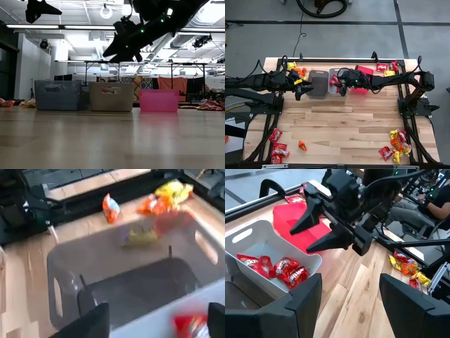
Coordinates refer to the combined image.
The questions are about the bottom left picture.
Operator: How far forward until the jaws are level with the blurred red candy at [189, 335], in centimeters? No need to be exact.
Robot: Approximately 9 cm.
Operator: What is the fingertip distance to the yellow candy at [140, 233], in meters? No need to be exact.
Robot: The yellow candy at [140, 233] is 0.28 m away.
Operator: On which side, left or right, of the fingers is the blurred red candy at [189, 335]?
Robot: My answer: right.
